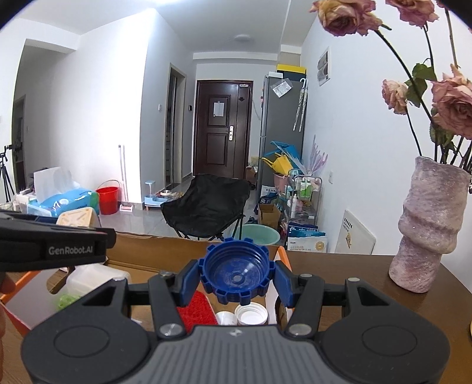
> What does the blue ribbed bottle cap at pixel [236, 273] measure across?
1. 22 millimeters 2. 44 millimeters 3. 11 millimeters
2
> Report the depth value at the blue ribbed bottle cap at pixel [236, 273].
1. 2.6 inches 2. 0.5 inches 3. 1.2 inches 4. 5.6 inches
4
